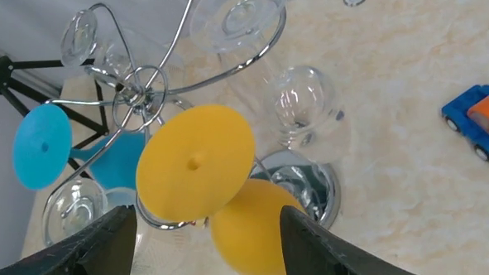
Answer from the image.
<question>Is the toy car less than 20 centimetres from where the fingers end?</question>
<answer>No</answer>
